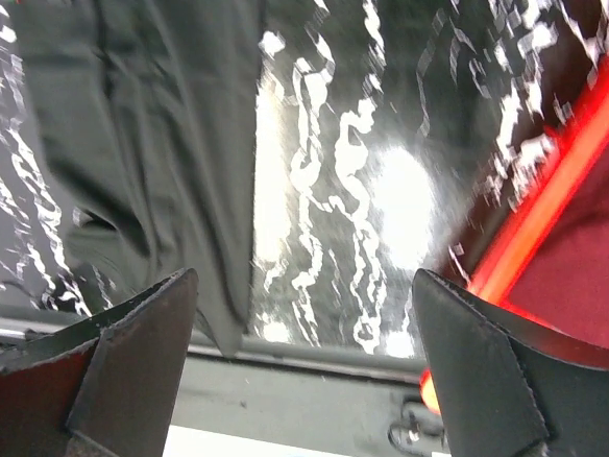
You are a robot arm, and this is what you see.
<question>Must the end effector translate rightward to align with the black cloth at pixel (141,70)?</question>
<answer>no</answer>
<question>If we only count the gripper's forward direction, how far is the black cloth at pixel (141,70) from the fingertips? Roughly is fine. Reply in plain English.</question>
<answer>Projected onto the approach axis, the distance from the fingertips to the black cloth at pixel (141,70) comes to 24 centimetres.</answer>
